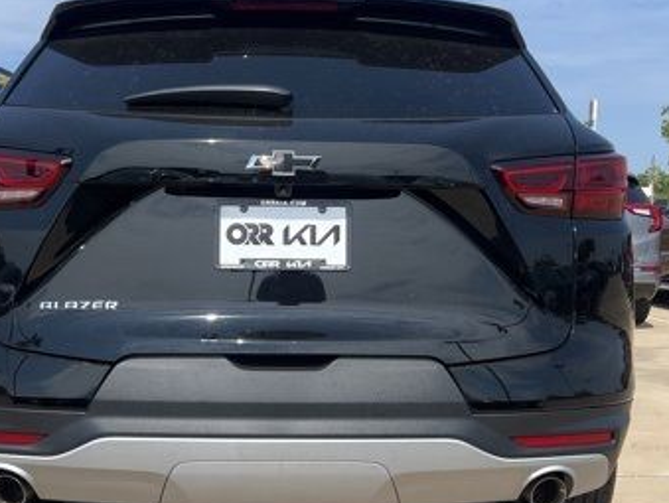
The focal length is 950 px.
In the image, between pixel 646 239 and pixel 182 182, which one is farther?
pixel 646 239

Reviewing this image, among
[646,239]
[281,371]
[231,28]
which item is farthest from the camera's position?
[646,239]

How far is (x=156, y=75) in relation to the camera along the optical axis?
8.56 feet

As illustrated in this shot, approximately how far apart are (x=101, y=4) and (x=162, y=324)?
41.0 inches

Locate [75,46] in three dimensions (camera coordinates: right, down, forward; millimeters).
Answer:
(-757, -599, 2804)

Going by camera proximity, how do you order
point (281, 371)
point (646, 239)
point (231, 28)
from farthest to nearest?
point (646, 239), point (231, 28), point (281, 371)

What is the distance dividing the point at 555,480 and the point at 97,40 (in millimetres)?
1800

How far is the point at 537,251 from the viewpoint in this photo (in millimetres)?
2516

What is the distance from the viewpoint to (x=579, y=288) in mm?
2553

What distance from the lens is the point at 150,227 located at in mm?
2409

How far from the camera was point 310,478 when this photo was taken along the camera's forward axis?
232 cm

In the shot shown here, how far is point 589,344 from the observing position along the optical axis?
8.32ft

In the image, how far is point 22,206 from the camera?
2.44 metres

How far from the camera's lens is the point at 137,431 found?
230 centimetres

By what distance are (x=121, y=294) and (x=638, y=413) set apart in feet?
12.7

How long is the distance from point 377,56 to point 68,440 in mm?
1353

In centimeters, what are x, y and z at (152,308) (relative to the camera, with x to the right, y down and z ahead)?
(-45, 14, 236)

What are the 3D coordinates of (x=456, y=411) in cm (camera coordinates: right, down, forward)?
(31, 40, 237)

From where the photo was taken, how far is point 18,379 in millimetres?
2372

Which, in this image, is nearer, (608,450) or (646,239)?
(608,450)

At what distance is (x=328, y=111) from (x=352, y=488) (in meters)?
0.97

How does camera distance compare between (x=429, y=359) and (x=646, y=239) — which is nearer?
(x=429, y=359)

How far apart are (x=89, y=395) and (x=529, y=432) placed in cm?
112
